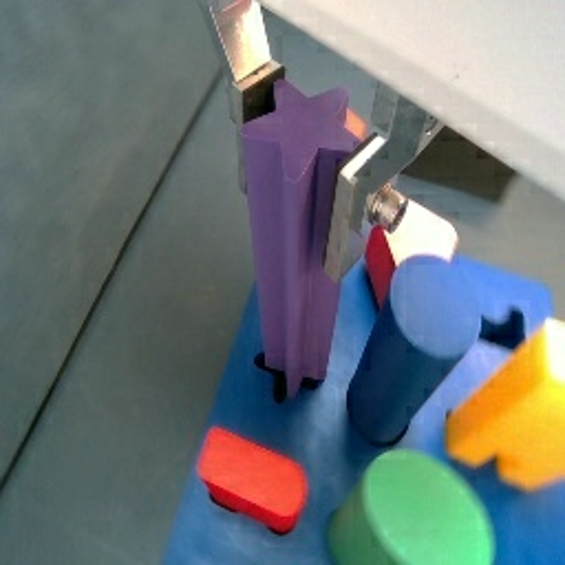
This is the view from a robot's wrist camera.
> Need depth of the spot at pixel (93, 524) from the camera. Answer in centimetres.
24.7 centimetres
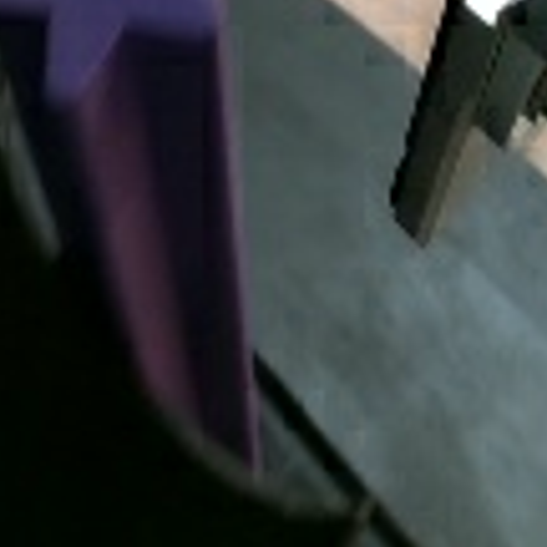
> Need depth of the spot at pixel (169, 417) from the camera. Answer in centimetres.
16.1 centimetres
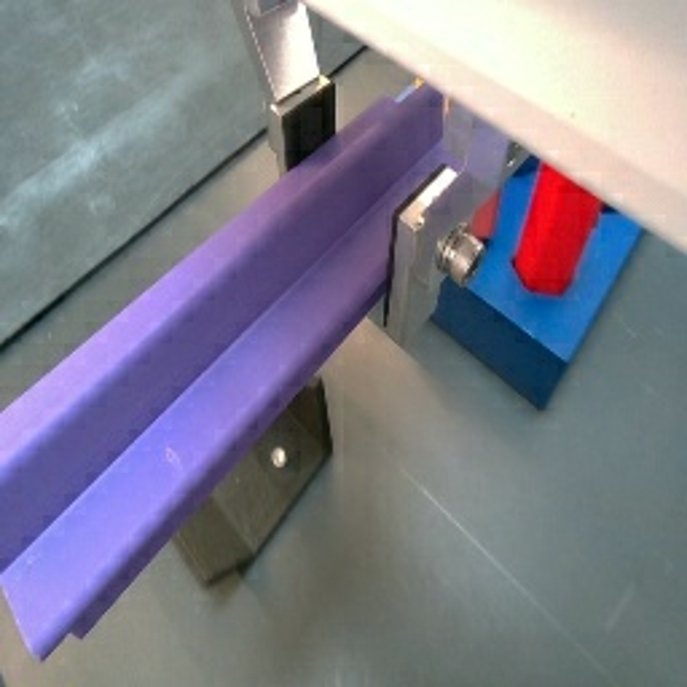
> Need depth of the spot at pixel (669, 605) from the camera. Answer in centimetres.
24.6 centimetres
